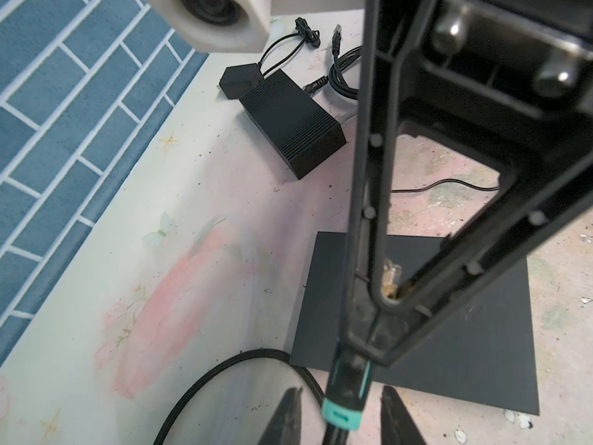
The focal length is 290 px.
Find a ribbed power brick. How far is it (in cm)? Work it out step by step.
Location: (300, 128)
Edges: (268, 139), (316, 102)
Size in pixels = √((316 − 268)² + (139 − 102)²) = 61 px
Real size ≈ 6.6 cm
Depth = focal length × real size ÷ size in pixels = 290 × 6.6 ÷ 61 = 31.4 cm
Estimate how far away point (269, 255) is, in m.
0.297
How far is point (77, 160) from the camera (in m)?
0.389
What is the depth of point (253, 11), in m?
0.075
